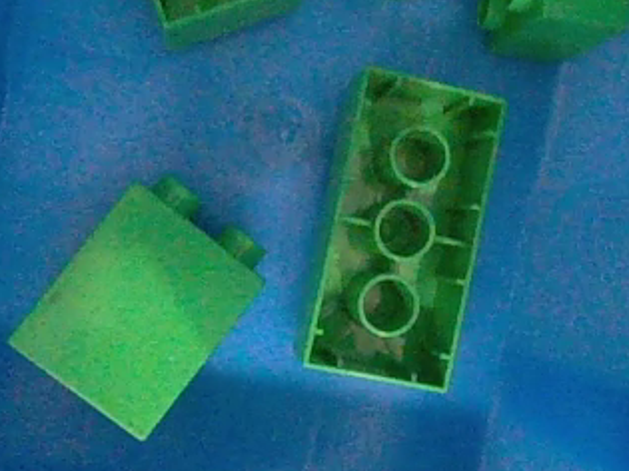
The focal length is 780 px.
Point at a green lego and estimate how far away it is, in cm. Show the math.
Pixel: (150, 294)
Endpoints: (74, 392), (201, 230)
Span in pixels = √((201 − 74)² + (392 − 230)²) = 206 px
Actual span ≈ 3.8 cm
Distance = focal length × actual span / span in pixels = 780 × 3.8 / 206 = 14.4 cm
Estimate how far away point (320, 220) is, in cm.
18.2
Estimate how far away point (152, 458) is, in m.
0.180
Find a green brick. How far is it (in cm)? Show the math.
Pixel: (418, 138)
Endpoints: (370, 376), (431, 83)
Span in pixels = √((431 − 370)² + (376 − 83)²) = 299 px
Actual span ≈ 6.4 cm
Distance = focal length × actual span / span in pixels = 780 × 6.4 / 299 = 16.7 cm
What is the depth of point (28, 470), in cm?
17.6
